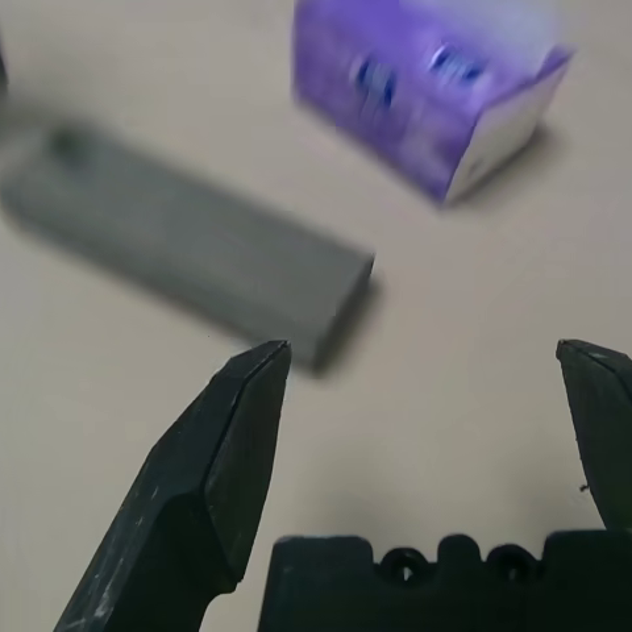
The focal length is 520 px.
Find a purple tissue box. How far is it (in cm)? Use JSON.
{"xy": [447, 102], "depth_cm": 24.1}
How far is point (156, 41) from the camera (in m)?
0.317
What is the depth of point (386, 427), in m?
0.212
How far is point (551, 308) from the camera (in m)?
0.260
